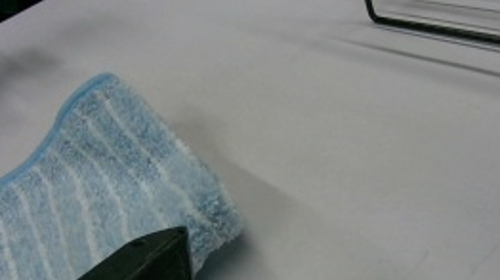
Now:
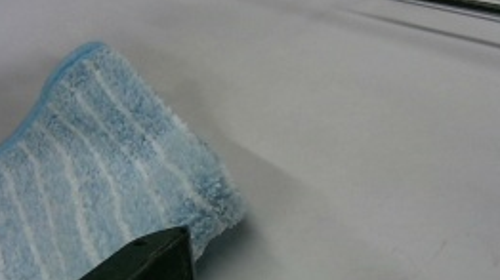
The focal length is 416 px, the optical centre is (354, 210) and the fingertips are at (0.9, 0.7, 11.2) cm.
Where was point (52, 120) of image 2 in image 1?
[65, 146]
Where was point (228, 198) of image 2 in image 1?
[226, 214]
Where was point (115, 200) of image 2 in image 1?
[122, 219]
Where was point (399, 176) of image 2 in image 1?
[386, 192]
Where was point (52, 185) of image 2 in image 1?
[64, 206]
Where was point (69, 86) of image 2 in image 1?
[81, 114]
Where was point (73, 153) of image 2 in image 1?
[83, 176]
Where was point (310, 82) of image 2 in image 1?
[304, 107]
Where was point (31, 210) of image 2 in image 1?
[44, 229]
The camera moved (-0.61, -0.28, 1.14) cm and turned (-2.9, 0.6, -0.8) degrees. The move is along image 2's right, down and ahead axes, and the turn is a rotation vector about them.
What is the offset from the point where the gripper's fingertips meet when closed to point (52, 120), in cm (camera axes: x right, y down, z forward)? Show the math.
Same point in image 1: (65, 146)
Lens distortion: small
With the camera's turn undone = (65, 146) rotated by (2.9, -0.6, 0.8) degrees = (57, 120)
Parallax in x = 57 − 52 = 5 px, too small to triangulate
Estimated depth ≈ 20.8 cm
Right of the camera = (x − centre x) × depth ÷ focal length = (52 − 354) × 20.8 ÷ 416 = -15.1 cm
Down from the camera = (y − centre y) × depth ÷ focal length = (120 − 210) × 20.8 ÷ 416 = -4.5 cm
From the fingertips = (right, down, depth) − fingertips = (-15.1, -4.5, 20.8) − (0.9, 0.7, 11.2) = (-16.0, -5.2, 9.6) cm
Between the fingers? no
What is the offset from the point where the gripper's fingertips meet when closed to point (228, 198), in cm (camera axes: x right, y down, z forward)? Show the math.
Same point in image 1: (226, 214)
Lens distortion: small
With the camera's turn undone = (226, 214) rotated by (2.9, -0.6, 0.8) degrees = (221, 191)
Parallax in x = 221 − 228 = -7 px, too small to triangulate
Estimated depth ≈ 14.6 cm
Right of the camera = (x − centre x) × depth ÷ focal length = (228 − 354) × 14.6 ÷ 416 = -4.4 cm
Down from the camera = (y − centre y) × depth ÷ focal length = (198 − 210) × 14.6 ÷ 416 = -0.4 cm
From the fingertips = (right, down, depth) − fingertips = (-4.4, -0.4, 14.6) − (0.9, 0.7, 11.2) = (-5.3, -1.1, 3.4) cm
Between the fingers? no
